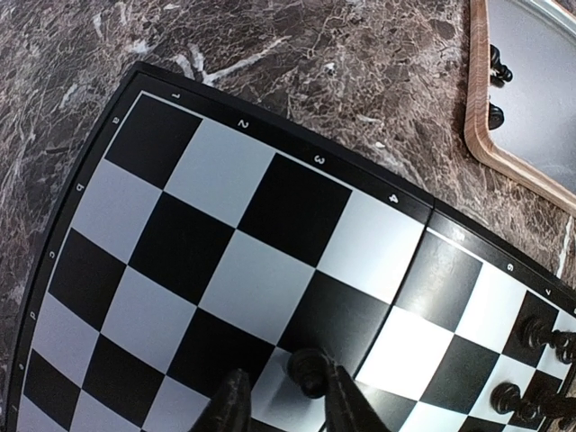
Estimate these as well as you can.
What's the distance from my viewpoint to the surface at (x=388, y=84)? A rough figure will do.
0.13 metres.
How far back from the lens is the surface at (x=66, y=249)? A rough figure will do.
0.11 metres.
What's the z-distance of the surface at (x=312, y=353) from the camera? A rough figure will do.
0.10 metres.
What's the 3D distance the surface at (x=66, y=249) to the surface at (x=312, y=353)? A rough figure will do.
0.11 metres.
